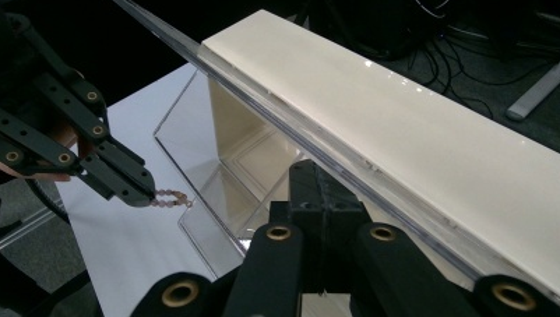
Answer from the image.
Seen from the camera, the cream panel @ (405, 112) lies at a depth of 17 centimeters.
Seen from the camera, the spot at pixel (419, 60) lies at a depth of 162 centimeters.
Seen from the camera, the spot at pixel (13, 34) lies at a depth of 17 centimeters.
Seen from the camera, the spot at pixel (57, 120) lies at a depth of 20 centimeters.
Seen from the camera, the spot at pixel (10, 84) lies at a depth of 17 centimeters.
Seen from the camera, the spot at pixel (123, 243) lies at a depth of 44 centimeters.
